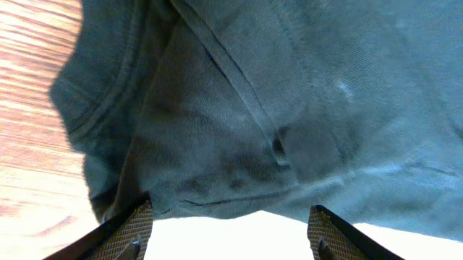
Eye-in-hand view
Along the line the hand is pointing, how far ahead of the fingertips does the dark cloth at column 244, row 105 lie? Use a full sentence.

Moving straight along its axis, the tool tip reaches the level of the dark cloth at column 244, row 105 after 28 millimeters.

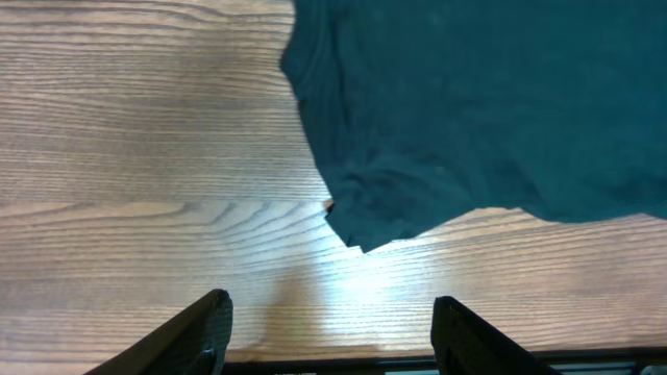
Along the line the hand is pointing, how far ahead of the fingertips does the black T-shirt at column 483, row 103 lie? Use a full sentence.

Moving straight along its axis, the tool tip reaches the level of the black T-shirt at column 483, row 103 after 208 millimeters.

